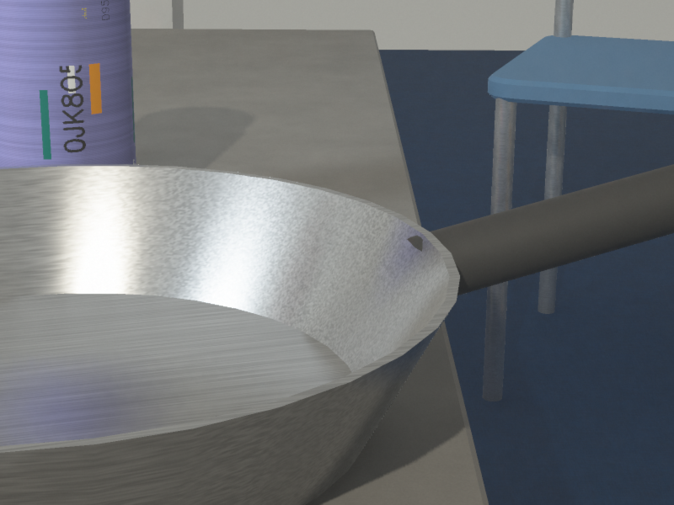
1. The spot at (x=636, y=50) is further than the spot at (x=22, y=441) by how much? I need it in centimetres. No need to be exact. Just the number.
164
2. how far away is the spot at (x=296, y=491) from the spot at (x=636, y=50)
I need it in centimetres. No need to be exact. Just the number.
177
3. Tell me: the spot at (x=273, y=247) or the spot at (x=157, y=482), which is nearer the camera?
spot at (x=157, y=482)
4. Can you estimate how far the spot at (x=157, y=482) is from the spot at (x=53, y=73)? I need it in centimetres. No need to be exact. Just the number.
28
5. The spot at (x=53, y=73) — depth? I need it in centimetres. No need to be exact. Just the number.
54
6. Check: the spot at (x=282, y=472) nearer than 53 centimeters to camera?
yes
